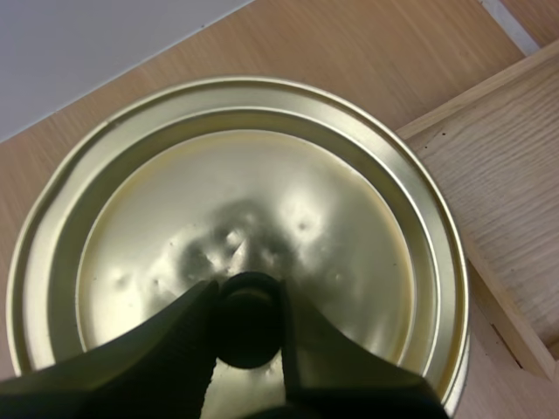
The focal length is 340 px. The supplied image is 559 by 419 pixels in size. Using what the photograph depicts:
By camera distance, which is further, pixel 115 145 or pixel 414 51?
pixel 414 51

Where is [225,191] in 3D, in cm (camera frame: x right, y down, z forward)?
(-2.5, -0.7, 14.4)

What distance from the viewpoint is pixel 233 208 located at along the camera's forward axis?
5.66 inches

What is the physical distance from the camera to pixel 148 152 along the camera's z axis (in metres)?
0.141

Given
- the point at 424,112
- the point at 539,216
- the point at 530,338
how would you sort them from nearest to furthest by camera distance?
1. the point at 530,338
2. the point at 539,216
3. the point at 424,112

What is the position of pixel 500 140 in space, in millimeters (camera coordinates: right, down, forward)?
(139, -44, 218)

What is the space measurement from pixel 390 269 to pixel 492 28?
0.211 meters

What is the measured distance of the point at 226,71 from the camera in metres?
0.251

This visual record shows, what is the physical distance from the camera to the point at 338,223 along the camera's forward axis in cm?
14.5

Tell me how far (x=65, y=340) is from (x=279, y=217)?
0.318 ft

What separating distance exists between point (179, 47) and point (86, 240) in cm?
17.9

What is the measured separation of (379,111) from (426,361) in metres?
0.165

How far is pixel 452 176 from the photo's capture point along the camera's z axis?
21.6 cm

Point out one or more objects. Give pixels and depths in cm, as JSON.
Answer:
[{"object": "lid", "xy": [263, 193], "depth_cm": 14.5}]

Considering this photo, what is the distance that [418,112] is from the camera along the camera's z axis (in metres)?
0.235

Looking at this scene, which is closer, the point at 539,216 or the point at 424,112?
the point at 539,216

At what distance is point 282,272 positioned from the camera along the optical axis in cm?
14.3

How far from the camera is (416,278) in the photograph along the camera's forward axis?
14.3cm
